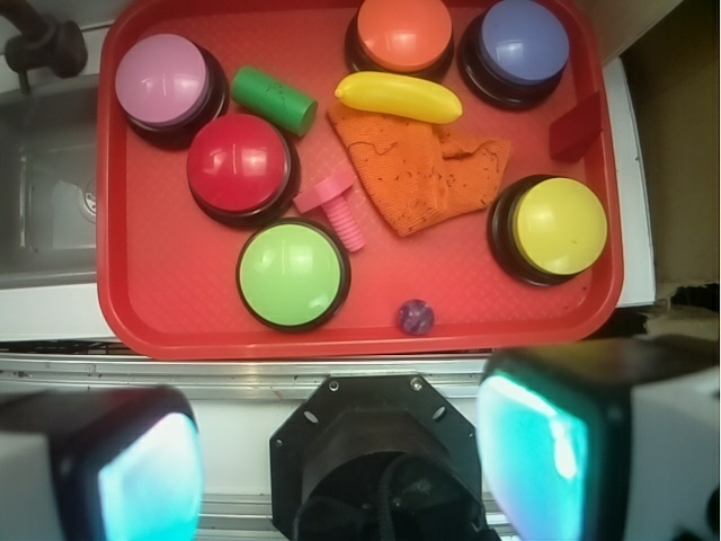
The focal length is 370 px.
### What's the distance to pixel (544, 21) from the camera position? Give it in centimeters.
26.1 centimeters.

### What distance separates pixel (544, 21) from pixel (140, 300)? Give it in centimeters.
37.5 centimeters.

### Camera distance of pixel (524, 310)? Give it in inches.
11.2 inches.

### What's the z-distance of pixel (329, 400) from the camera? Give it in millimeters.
262 millimeters.

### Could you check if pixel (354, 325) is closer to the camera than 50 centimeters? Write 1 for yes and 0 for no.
1

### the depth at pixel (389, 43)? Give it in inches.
10.1 inches.

